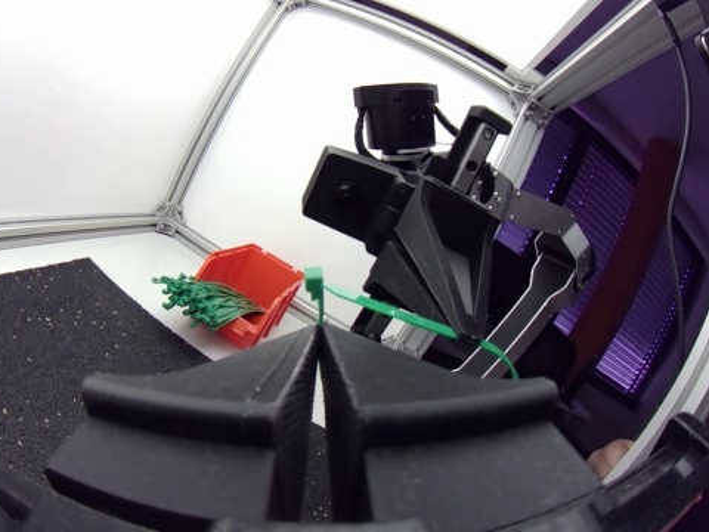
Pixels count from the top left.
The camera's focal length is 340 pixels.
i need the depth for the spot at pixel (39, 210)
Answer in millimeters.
The camera is 401 mm from the spot at pixel (39, 210).
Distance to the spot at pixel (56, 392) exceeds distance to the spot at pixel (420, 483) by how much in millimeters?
My estimate is 194 mm.
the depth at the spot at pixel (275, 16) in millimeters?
Somewhere near 699 mm.
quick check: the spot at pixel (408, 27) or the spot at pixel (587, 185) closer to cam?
The spot at pixel (408, 27) is the nearer one.
